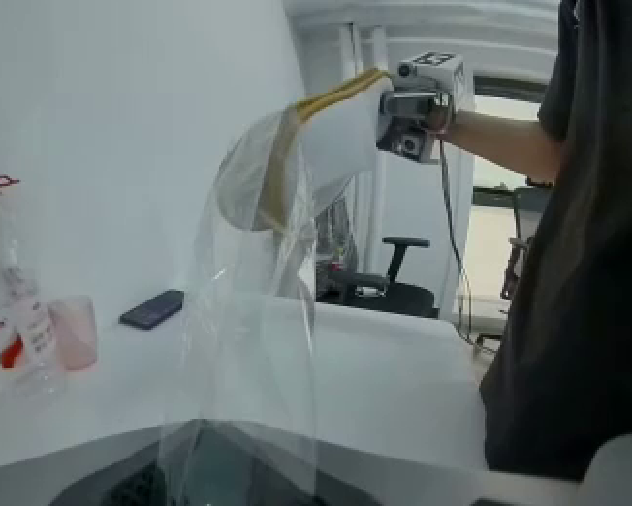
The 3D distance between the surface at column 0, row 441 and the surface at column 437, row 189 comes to 236.2 centimetres.
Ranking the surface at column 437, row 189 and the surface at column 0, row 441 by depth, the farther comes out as the surface at column 437, row 189.
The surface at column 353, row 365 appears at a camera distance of 42.1 centimetres.
